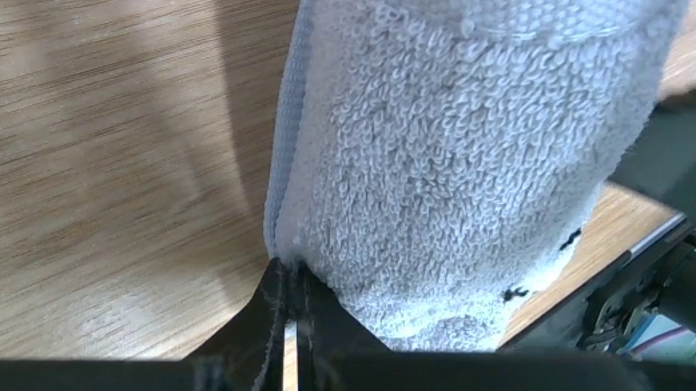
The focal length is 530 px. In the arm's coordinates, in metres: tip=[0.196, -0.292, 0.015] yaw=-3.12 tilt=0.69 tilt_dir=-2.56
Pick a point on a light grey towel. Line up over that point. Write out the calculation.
Light grey towel: at (485, 32)
Where the gripper would land: (281, 261)
Gap right in the image ≈ 0.006 m
Gap up in the image ≈ 0.074 m
Image right, in the arm's axes = (cos(yaw), sin(yaw)) = (cos(-3.12), sin(-3.12)) = (-1.000, -0.022)
Image up, in the arm's axes = (-sin(yaw), cos(yaw)) = (0.022, -1.000)
Move = gap right * image right + gap up * image up = 0.006 * (-1.000, -0.022) + 0.074 * (0.022, -1.000) = (-0.004, -0.074) m
Target = tip + move = (0.196, -0.292) + (-0.004, -0.074) = (0.192, -0.366) m
Distance to move = sqrt((-0.004)^2 + (-0.074)^2) = 0.074 m
Lined up before the move (within 0.02 m)? 0.074 >= 0.02, so no
